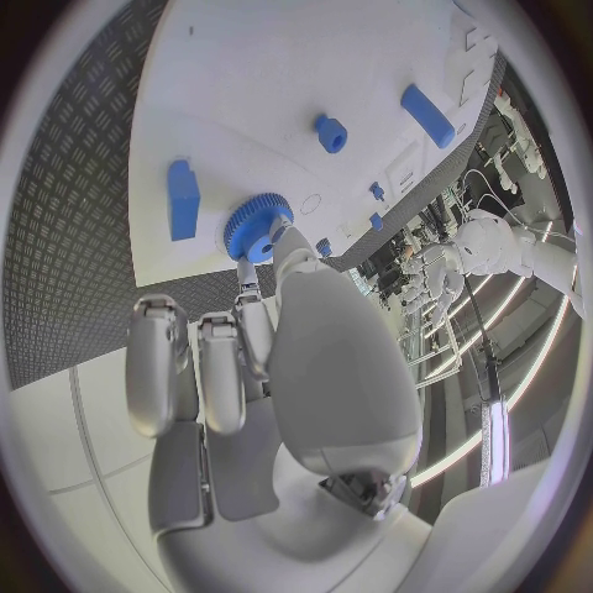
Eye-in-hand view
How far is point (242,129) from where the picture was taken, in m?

About 0.064 m from the camera.

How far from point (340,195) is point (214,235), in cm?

roughly 13.3 cm

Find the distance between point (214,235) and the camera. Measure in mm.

Around 117 mm.

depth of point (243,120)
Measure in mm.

About 60 mm from the camera.

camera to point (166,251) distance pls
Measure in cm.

It's roughly 9.9 cm from the lens.

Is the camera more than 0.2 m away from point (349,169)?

nope

